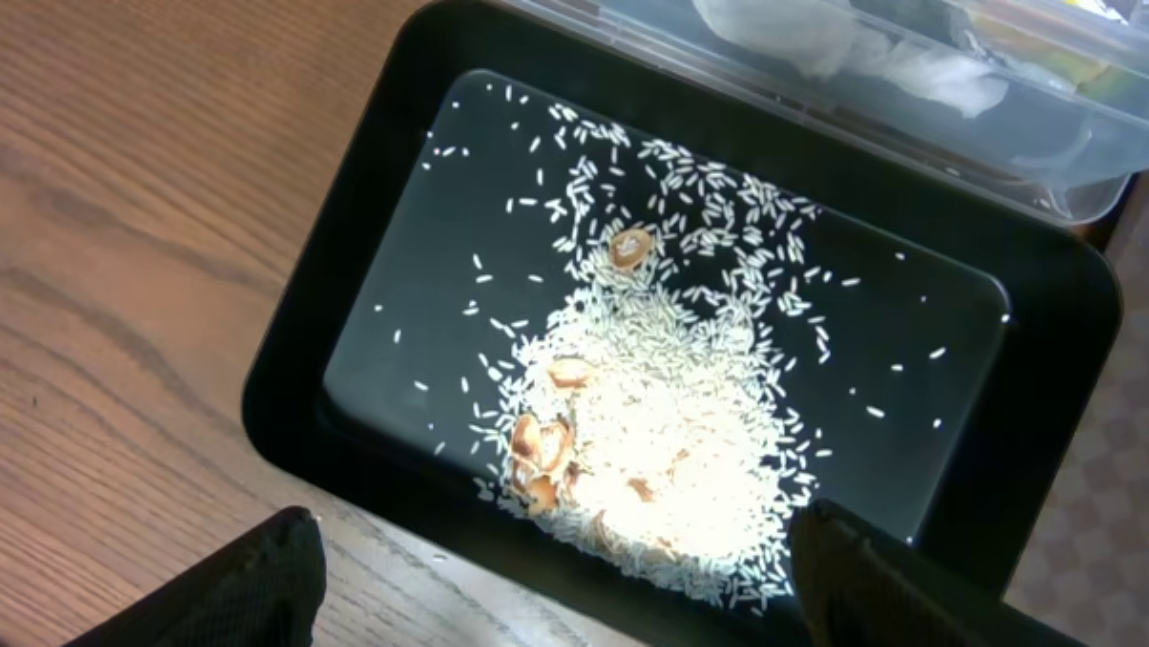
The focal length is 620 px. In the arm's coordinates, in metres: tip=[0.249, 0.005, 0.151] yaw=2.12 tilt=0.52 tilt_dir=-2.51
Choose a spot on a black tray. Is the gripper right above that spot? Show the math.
Black tray: pixel (319, 298)
Spot straight below the gripper: (565, 423)
Error right in the image ≈ -0.096 m
Error up in the image ≈ 0.047 m
Image right, in the arm's axes = (cos(yaw), sin(yaw)) = (cos(2.12), sin(2.12)) = (-0.522, 0.853)
Image up, in the arm's axes = (-sin(yaw), cos(yaw)) = (-0.853, -0.522)
Move = error right * image right + error up * image up = -0.096 * (-0.522, 0.853) + 0.047 * (-0.853, -0.522) = (0.010, -0.106) m
Goal = tip + move = (0.249, 0.005) + (0.010, -0.106) = (0.259, -0.101) m
Length of the move = sqrt(0.010^2 + (-0.106)^2) = 0.106 m
Lined up (within 0.02 m)? 0.106 >= 0.02, so no
